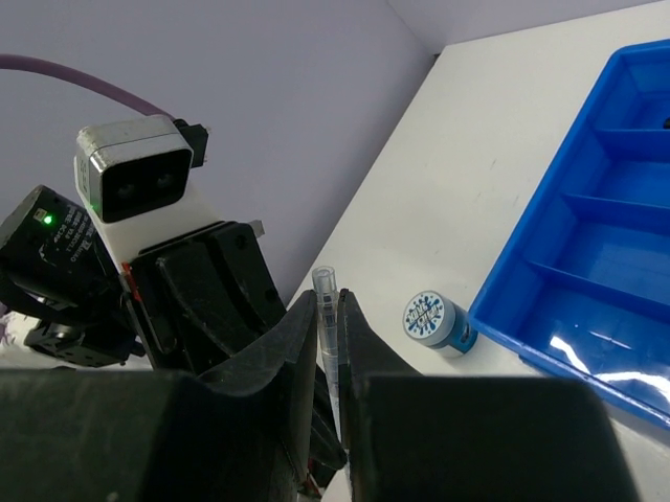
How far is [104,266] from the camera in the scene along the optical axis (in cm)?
24.1

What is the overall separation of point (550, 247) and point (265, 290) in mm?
361

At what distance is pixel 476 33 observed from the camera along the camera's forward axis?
789 millimetres

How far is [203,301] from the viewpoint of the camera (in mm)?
191

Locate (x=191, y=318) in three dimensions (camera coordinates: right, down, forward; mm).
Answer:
(-70, 32, 188)

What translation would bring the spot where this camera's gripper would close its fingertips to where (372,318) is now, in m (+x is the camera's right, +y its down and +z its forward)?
(0.050, 0.093, 0.506)

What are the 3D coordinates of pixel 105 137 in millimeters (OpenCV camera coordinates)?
(-99, -46, 169)

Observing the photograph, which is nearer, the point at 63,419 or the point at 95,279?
the point at 63,419

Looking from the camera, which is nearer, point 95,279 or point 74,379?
point 74,379

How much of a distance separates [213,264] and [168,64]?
0.61m

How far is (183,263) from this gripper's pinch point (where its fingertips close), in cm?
8.2

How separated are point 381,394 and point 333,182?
34.20 inches

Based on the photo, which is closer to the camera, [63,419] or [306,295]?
[63,419]

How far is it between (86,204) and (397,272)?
51.7 centimetres

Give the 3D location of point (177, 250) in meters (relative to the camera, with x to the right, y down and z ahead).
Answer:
(-0.078, 0.001, 0.192)

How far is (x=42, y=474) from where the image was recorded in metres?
0.03

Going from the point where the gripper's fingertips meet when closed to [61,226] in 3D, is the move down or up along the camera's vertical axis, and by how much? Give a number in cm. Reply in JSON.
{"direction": "up", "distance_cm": 3.1}

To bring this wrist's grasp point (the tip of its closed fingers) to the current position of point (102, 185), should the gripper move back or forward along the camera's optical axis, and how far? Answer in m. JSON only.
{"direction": "forward", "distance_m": 0.019}

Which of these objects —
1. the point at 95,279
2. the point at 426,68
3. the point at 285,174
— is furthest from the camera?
the point at 426,68

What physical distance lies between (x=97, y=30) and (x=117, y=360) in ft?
1.88

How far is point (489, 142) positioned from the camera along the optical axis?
0.64 meters

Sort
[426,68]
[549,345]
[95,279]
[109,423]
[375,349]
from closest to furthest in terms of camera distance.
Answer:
[109,423] < [375,349] < [95,279] < [549,345] < [426,68]

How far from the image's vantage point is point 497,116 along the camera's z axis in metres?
0.66

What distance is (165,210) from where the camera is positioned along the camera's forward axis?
8.08 inches

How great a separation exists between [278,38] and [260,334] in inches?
27.98

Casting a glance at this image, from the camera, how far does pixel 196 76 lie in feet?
2.32

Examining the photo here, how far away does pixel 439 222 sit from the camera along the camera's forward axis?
0.64m
